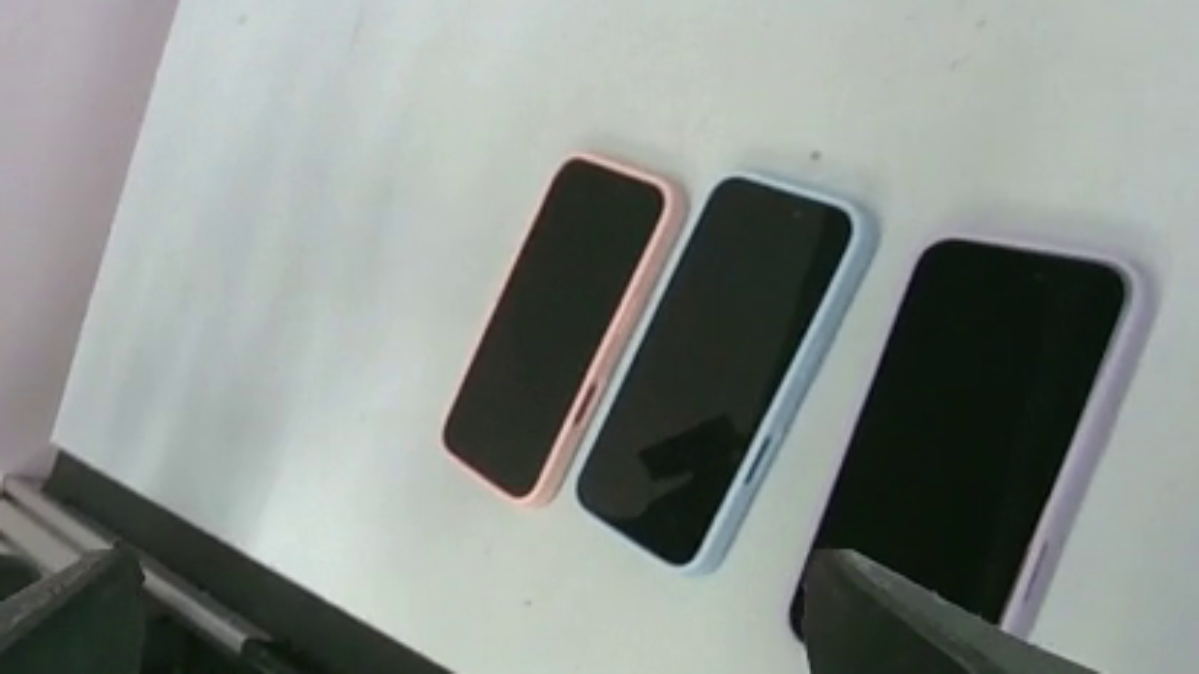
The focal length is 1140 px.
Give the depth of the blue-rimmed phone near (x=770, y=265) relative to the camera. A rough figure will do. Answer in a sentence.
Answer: The distance from the camera to the blue-rimmed phone near (x=770, y=265) is 42 centimetres.
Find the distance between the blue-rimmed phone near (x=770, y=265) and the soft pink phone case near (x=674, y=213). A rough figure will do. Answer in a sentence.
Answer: Measured point to point, the blue-rimmed phone near (x=770, y=265) and the soft pink phone case near (x=674, y=213) are 6 centimetres apart.
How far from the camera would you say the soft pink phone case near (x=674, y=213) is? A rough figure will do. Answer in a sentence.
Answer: In this image, the depth of the soft pink phone case near (x=674, y=213) is roughly 47 centimetres.
